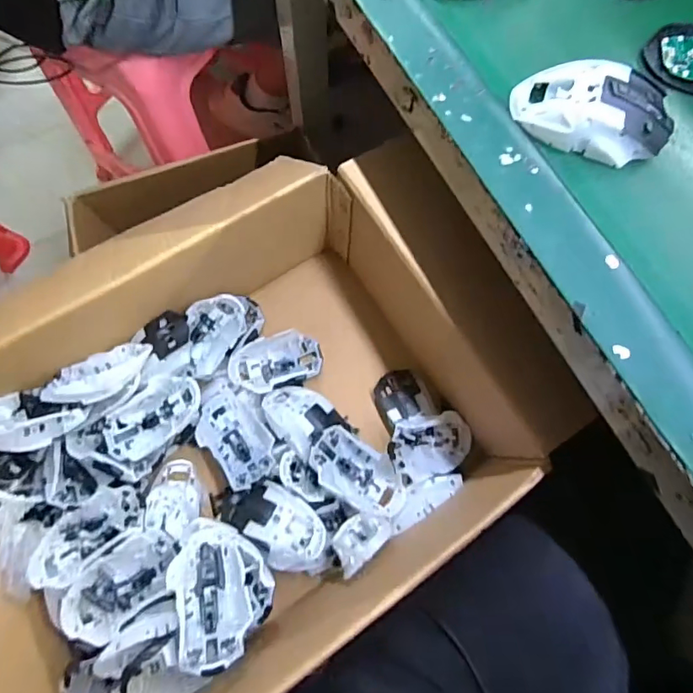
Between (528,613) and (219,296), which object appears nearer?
(528,613)

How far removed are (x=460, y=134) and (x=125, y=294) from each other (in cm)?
36.5

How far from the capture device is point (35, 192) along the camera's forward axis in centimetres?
123.9

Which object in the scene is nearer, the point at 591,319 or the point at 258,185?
the point at 591,319

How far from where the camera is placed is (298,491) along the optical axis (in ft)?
1.932

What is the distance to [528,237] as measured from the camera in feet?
1.101

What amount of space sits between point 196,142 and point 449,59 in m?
0.600

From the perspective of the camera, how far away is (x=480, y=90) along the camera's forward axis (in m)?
0.358

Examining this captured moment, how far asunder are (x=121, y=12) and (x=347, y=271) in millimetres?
465

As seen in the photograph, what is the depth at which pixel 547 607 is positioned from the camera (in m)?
0.441

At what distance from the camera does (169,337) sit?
1.872ft

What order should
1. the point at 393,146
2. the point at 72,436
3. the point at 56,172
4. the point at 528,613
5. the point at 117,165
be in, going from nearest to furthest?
1. the point at 528,613
2. the point at 393,146
3. the point at 72,436
4. the point at 117,165
5. the point at 56,172

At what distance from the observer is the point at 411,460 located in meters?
0.593

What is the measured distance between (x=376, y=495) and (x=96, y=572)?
0.954ft

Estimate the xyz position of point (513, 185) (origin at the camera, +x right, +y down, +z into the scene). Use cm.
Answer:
(12.3, -12.1, 34.4)

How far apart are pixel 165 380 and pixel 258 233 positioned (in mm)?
198

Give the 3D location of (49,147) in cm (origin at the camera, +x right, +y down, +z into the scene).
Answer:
(-76.4, -52.1, 120.7)

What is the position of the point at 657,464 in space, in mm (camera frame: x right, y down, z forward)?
(201, 72, 331)

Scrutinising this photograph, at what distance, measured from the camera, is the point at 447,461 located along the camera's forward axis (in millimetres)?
611

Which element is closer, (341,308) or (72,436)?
(72,436)

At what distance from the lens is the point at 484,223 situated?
1.221 ft

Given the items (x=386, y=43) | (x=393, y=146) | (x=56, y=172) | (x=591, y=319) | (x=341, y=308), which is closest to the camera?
(x=591, y=319)

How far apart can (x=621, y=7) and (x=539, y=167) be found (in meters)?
0.198
